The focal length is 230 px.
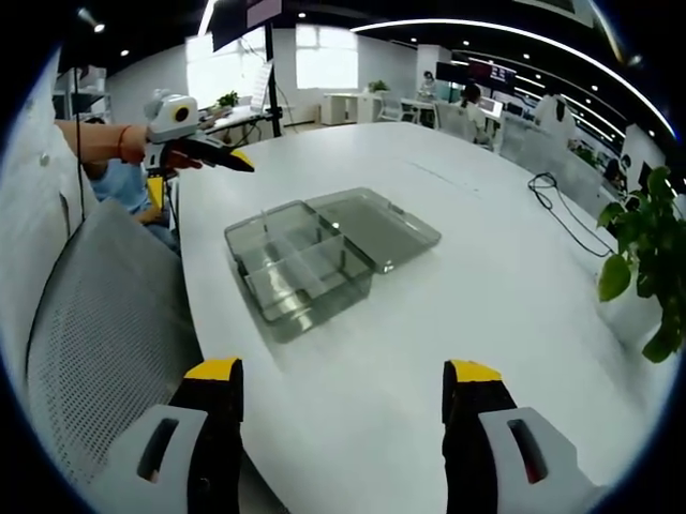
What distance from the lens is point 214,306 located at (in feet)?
0.753

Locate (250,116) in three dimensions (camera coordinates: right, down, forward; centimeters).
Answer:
(-36.8, -57.3, 70.2)

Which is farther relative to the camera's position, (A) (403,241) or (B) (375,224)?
(B) (375,224)

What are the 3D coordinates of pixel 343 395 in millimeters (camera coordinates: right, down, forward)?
(0, 114, 168)

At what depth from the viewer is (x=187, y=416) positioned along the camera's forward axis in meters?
0.072

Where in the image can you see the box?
[312,262]

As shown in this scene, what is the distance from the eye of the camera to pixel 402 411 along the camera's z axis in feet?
0.510

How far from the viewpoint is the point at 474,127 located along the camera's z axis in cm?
151.5

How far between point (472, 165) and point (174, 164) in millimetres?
780

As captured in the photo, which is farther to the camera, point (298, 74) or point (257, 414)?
point (298, 74)

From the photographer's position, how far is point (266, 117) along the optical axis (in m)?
0.748

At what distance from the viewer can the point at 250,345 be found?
19.9 centimetres

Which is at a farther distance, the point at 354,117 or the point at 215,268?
the point at 354,117

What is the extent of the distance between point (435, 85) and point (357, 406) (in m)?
4.337

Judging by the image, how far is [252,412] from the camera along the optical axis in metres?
0.151

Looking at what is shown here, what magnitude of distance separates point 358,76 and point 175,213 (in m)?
5.717

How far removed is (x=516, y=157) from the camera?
1.169 meters

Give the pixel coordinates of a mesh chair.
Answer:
[98, 354]

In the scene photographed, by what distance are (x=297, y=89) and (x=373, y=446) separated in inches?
216.14
